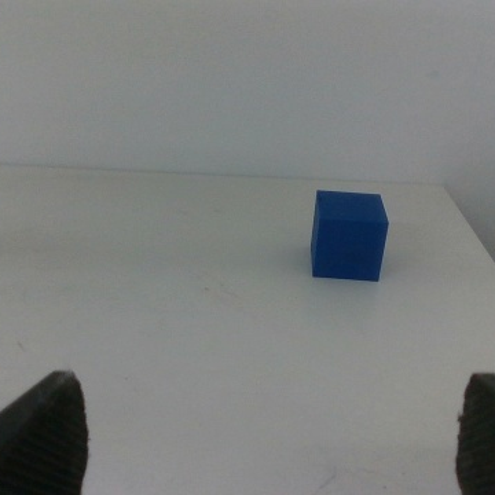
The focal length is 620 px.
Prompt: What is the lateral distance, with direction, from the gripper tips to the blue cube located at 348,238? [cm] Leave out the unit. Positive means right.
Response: 7.0

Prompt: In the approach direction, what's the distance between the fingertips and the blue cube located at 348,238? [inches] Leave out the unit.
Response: 12.9

